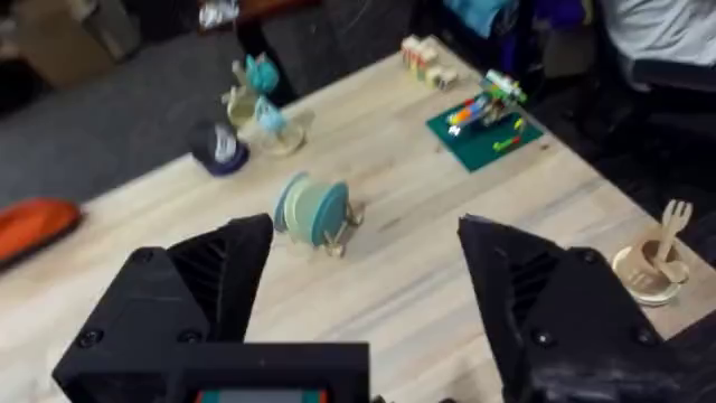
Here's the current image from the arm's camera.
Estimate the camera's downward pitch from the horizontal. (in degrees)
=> 52
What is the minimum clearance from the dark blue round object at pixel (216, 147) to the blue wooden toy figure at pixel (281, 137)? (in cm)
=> 2.9
